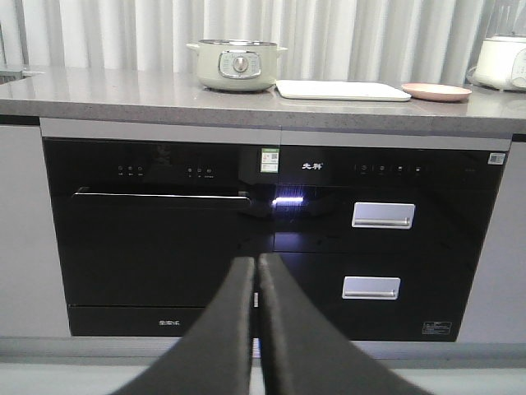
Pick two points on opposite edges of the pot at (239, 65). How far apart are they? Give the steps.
Real size ≈ 22.7 cm
Edges: (197, 65), (276, 65)
Size in pixels = 276 − 197 = 79 px
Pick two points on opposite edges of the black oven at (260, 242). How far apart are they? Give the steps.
Real size ≈ 115.2 cm
Edges: (56, 236), (480, 249)
Size in pixels = √((480 − 56)² + (249 − 236)²) = 424 px
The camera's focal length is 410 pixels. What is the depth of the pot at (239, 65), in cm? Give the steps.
Distance = focal length × real size / size in pixels = 410 × 22.7 / 79 = 117.8 cm
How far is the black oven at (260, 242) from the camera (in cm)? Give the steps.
Distance = focal length × real size / size in pixels = 410 × 115.2 / 424 = 111.4 cm
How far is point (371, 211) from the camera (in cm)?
109.9
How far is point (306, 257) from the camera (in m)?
1.15
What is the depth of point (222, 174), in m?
1.05
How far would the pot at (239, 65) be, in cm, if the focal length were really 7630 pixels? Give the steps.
Distance = focal length × real size / size in pixels = 7630 × 22.7 / 79 = 2192.4 cm
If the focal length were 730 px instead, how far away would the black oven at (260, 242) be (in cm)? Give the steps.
Distance = focal length × real size / size in pixels = 730 × 115.2 / 424 = 198.3 cm
